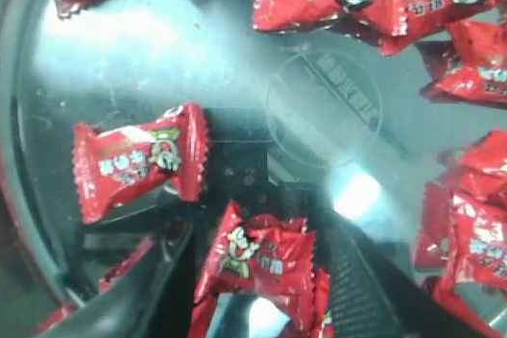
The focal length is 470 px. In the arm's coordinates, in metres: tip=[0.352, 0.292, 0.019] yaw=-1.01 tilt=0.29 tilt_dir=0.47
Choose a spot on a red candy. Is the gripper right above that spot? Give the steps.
Red candy: pixel (121, 162)
Spot straight below the gripper: (264, 240)
Gap right in the picture ≈ -0.041 m
Gap up in the picture ≈ 0.022 m
Picture right, in the arm's axes = (cos(yaw), sin(yaw)) = (cos(-1.01), sin(-1.01)) = (0.532, -0.847)
Picture up, in the arm's axes = (-sin(yaw), cos(yaw)) = (0.847, 0.532)
Move = gap right × picture right + gap up × picture up = -0.041 × (0.532, -0.847) + 0.022 × (0.847, 0.532) = (-0.003, 0.046) m
New position = tip + move = (0.352, 0.292) + (-0.003, 0.046) = (0.349, 0.338) m
Length of the move = √((-0.003)² + 0.046²) = 0.046 m
Lined up (within 0.02 m)? 0.046 ≥ 0.02, so no
